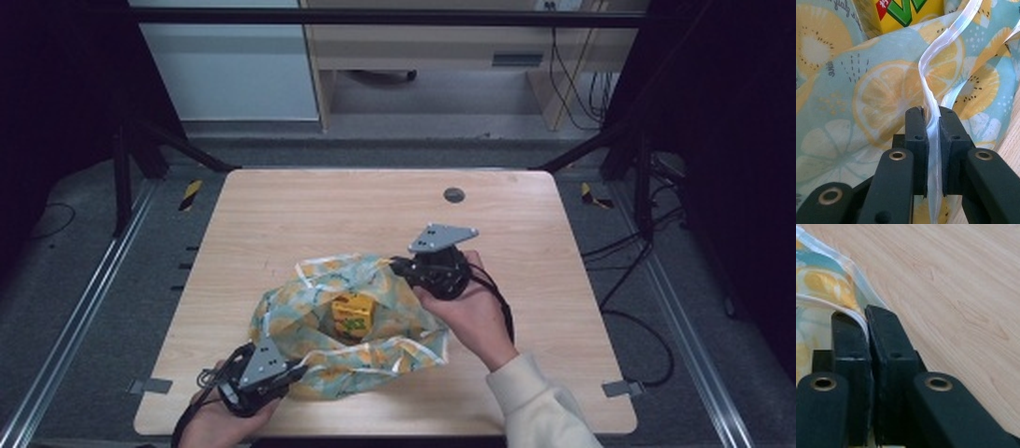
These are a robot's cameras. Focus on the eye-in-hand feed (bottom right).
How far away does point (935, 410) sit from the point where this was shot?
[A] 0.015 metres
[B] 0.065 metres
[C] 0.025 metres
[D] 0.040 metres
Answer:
B
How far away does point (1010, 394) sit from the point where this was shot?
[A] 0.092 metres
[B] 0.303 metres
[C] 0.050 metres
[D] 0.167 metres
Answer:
B
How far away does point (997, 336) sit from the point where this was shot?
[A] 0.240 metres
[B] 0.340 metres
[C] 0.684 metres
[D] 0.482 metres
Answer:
B
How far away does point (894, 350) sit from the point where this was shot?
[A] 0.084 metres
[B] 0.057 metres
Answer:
A
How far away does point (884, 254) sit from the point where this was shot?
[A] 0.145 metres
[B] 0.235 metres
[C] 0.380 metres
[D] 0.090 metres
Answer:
C
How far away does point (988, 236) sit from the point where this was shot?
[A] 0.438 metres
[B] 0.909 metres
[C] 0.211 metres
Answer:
A
